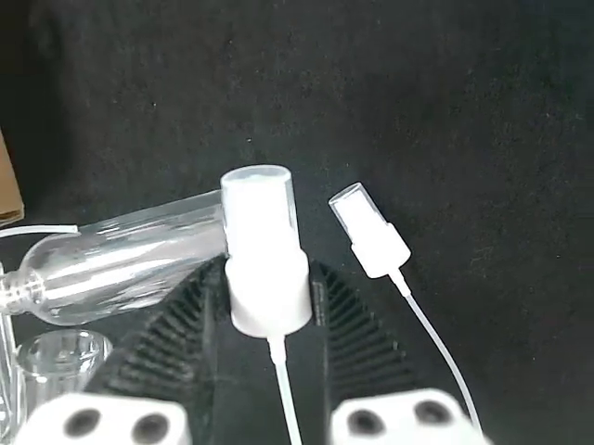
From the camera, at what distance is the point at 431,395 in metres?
0.08

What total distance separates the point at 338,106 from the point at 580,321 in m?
0.17

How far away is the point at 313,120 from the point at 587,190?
13.7 centimetres

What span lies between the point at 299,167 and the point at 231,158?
32 mm

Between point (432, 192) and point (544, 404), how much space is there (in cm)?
13.6

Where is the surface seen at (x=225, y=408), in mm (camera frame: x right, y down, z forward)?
(-35, 102, 228)

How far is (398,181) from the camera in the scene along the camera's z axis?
20.3 centimetres

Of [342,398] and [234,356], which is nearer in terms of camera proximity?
[342,398]

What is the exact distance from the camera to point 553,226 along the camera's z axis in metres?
0.21

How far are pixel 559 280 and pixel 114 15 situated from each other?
24.6 cm

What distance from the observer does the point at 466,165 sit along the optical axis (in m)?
0.20

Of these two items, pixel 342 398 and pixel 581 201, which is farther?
pixel 581 201

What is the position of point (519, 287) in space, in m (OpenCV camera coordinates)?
(0.116, 0.035, 0.215)

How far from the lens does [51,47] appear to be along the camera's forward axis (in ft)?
0.62

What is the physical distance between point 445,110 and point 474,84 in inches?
0.67

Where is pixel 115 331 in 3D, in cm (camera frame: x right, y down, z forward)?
(-9.1, 5.8, 21.8)

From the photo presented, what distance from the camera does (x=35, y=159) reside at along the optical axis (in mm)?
199

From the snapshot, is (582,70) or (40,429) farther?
(582,70)

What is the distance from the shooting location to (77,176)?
201mm

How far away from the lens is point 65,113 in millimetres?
194

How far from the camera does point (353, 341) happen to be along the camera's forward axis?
99 millimetres
